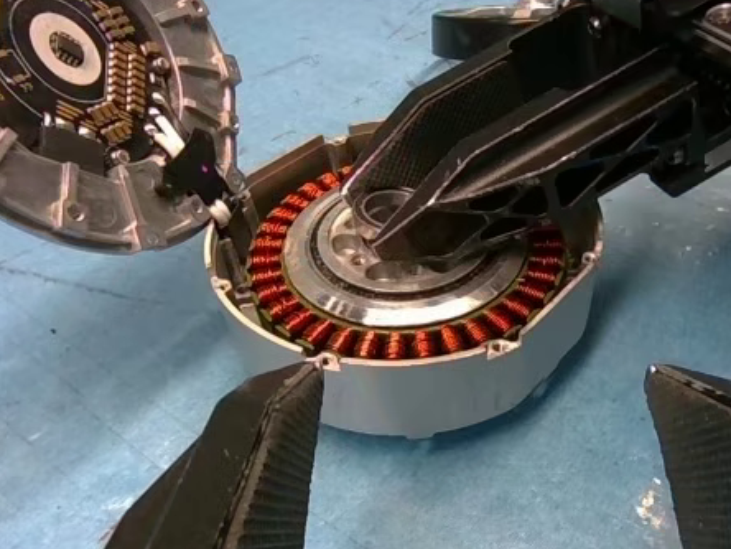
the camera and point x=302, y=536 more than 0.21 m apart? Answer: no
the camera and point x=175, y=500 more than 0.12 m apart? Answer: no
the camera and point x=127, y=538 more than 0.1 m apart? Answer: no
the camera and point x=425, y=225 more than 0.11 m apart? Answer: yes
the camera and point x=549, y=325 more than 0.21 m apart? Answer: no
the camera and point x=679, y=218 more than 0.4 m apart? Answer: no
